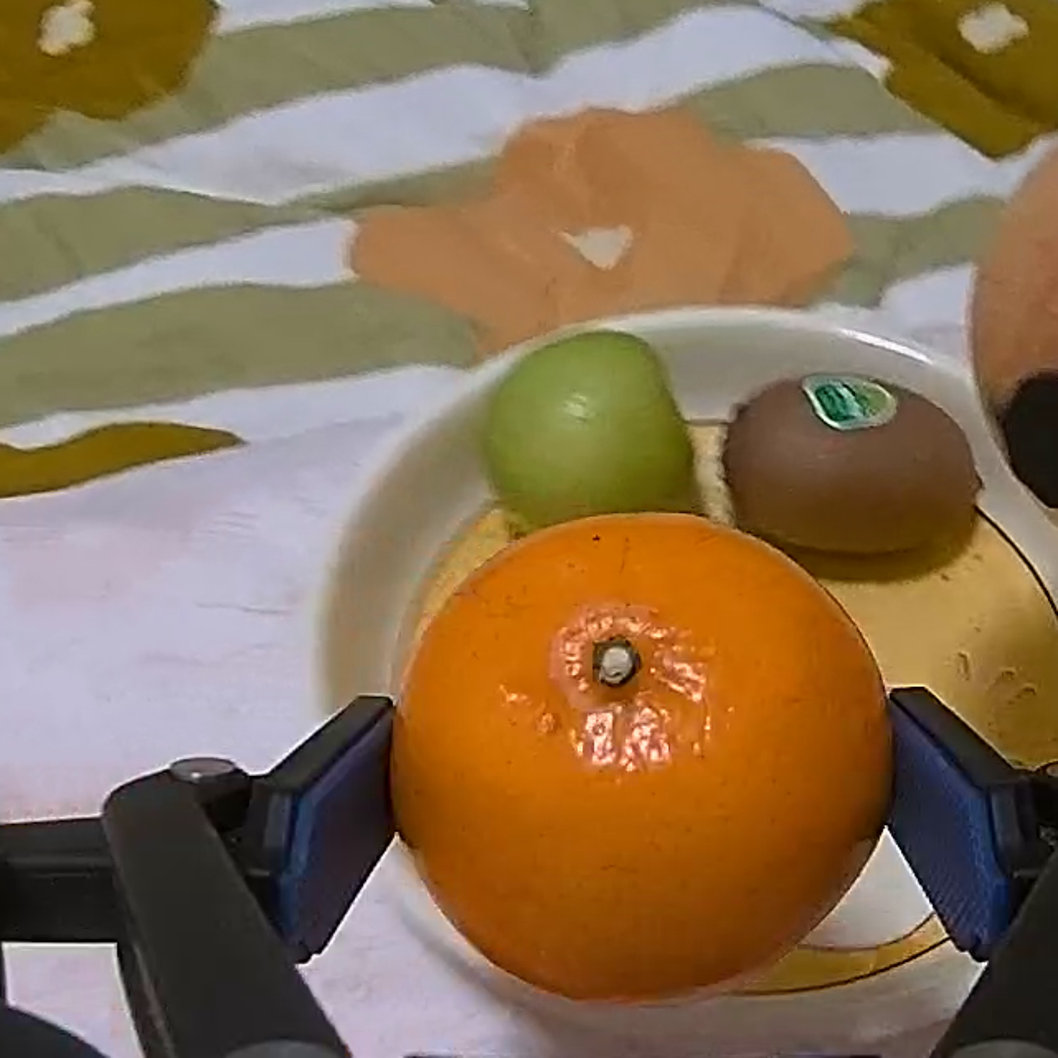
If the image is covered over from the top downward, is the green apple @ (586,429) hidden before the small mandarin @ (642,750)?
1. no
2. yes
2
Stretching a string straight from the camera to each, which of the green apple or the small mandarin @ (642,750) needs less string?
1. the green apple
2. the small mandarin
2
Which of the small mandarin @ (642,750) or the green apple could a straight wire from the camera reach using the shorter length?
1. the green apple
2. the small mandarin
2
